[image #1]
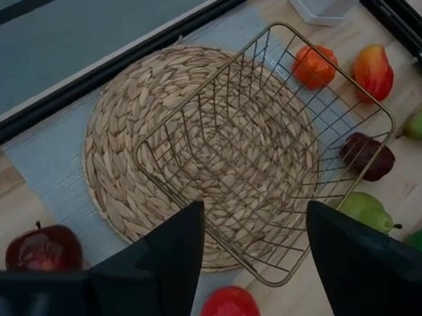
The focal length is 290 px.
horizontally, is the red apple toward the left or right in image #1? Left
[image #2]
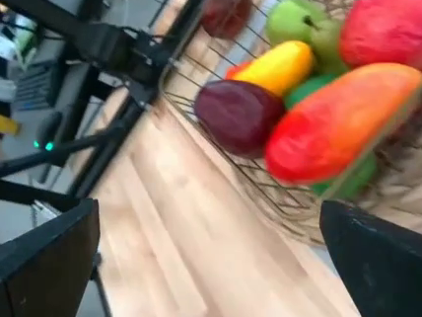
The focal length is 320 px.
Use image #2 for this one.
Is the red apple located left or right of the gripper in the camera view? Right
